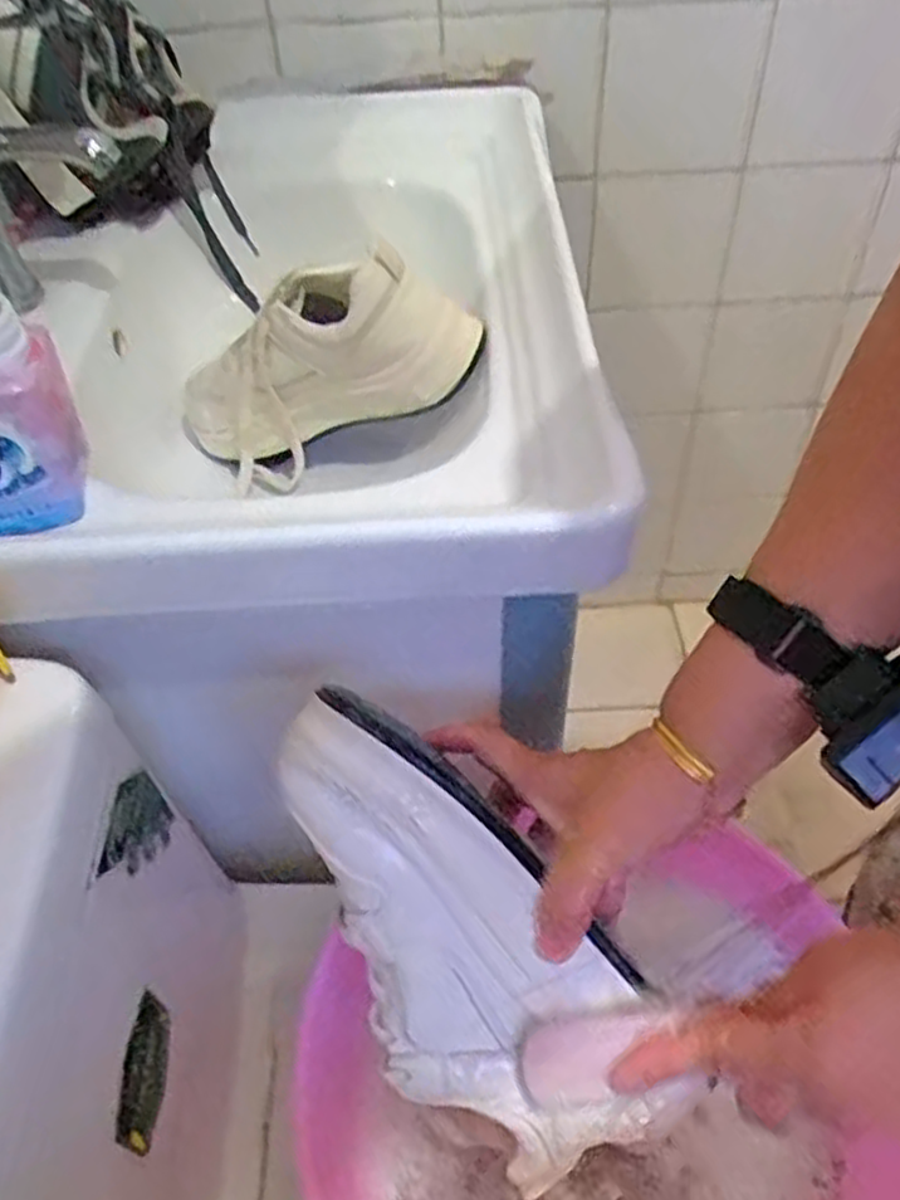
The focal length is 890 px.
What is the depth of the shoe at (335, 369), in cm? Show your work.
Opposite edges: (192, 443), (442, 294)
True span across the view: about 22.4 cm
Span in the image = sqrt((442 - 192)^2 + (443 - 294)^2) = 291 px
Depth = focal length * true span / span in the image = 890 * 22.4 / 291 = 68.5 cm
